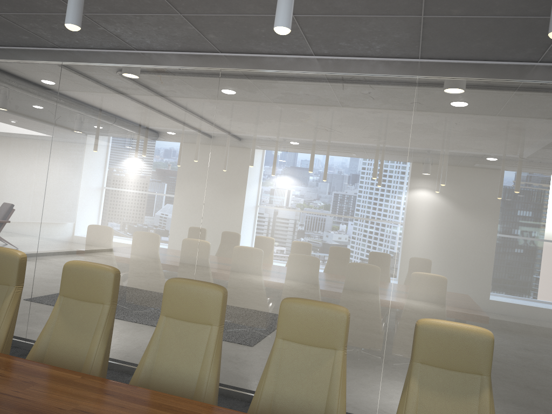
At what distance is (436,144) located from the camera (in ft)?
14.5

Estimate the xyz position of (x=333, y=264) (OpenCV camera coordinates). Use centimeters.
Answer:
(56, 56, 462)

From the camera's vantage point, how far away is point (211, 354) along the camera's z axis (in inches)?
117

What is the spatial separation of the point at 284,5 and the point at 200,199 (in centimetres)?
332

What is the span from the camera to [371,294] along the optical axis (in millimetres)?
4517

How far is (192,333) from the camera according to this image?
3049 millimetres

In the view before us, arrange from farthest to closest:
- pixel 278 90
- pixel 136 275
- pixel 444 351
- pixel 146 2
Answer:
pixel 136 275, pixel 278 90, pixel 146 2, pixel 444 351

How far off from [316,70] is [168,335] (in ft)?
9.65

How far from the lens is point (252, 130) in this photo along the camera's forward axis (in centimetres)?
491

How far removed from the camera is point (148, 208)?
518cm

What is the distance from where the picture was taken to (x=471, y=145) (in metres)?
4.34

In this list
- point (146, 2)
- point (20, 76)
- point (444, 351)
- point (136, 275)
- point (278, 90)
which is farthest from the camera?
point (20, 76)

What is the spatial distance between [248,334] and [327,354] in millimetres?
2114

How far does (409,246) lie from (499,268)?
0.78 meters

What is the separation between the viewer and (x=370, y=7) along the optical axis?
11.6 ft

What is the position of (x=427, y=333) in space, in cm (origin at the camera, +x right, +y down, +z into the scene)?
(87, 73, 275)

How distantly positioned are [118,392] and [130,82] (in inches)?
149

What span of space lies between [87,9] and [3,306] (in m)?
2.62

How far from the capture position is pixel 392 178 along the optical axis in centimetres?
452

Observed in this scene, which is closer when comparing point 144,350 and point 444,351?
point 444,351

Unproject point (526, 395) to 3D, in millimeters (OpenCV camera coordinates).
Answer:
(2162, 1632, 4129)

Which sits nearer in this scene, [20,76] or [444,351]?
[444,351]

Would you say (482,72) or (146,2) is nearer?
(146,2)
